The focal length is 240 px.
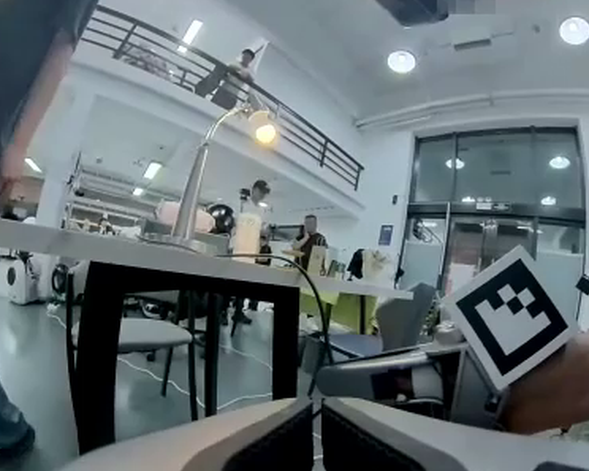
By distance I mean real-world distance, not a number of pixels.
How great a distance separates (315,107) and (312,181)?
1.768 metres

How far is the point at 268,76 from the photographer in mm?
4185

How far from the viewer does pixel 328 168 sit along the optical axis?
16.895 ft

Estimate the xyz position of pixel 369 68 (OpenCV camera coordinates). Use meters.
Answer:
(1.580, -3.811, 4.901)

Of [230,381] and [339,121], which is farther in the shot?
[339,121]

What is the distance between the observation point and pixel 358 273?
497.6 centimetres

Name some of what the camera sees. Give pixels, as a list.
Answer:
- table (79, 245)

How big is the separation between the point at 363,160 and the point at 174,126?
172.55 inches

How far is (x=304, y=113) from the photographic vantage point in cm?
473.0

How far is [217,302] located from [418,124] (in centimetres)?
588.4

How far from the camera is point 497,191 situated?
3729 mm

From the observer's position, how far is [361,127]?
229.21 inches

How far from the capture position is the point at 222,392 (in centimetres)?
115.5

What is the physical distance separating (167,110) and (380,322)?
3396mm

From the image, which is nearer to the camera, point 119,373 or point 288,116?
point 119,373

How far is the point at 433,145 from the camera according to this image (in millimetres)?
4970

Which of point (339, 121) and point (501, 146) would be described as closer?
point (501, 146)

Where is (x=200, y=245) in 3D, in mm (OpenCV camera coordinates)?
(-182, 15, 456)
